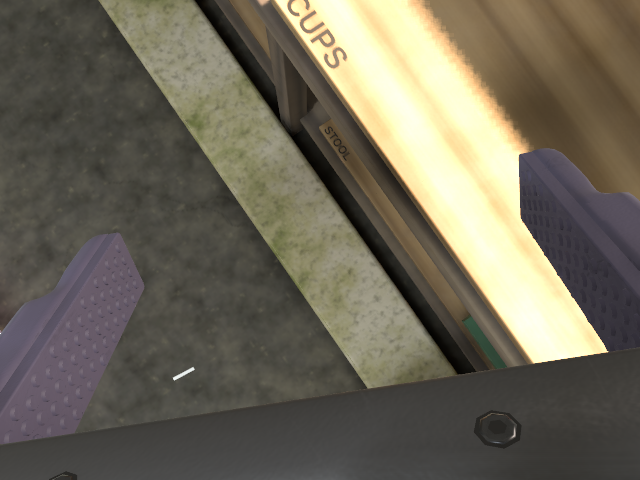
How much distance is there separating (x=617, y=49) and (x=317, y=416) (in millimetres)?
415

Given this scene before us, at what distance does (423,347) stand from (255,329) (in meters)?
0.34

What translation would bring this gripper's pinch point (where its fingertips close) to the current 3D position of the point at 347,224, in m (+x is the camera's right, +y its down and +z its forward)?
(0.054, -0.026, 0.905)

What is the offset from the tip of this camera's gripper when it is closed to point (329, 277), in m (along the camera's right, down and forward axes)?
(0.019, 0.077, 0.896)

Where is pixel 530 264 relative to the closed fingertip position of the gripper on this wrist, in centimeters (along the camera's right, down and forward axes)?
(14.5, 2.1, 21.9)

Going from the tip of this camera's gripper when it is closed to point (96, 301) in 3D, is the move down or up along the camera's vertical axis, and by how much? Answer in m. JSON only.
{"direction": "down", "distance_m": 0.020}

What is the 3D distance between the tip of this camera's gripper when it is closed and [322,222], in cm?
90.4

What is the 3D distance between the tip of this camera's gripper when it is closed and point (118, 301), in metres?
0.06

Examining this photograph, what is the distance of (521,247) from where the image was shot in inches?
14.67

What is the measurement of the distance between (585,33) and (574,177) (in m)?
0.32

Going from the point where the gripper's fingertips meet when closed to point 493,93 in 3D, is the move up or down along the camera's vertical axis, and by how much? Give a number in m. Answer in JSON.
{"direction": "up", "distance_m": 0.099}

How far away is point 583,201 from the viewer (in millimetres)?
113

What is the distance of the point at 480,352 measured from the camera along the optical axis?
3.343ft

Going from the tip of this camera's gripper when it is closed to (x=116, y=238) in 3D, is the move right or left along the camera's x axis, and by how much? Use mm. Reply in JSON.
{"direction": "left", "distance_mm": 56}

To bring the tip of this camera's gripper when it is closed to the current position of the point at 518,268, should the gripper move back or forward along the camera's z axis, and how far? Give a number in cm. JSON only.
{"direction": "forward", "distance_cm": 21.9}

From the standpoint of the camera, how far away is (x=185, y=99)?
3.499 feet

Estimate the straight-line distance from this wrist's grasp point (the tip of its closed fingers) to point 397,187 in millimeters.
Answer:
242

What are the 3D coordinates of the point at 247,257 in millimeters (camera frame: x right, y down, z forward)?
(-150, 36, 1118)

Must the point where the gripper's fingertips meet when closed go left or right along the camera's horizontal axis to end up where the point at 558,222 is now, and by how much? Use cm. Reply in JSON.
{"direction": "right", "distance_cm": 5.2}

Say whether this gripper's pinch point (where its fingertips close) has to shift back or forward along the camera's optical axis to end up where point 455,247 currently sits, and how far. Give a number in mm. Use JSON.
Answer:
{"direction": "forward", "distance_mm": 219}
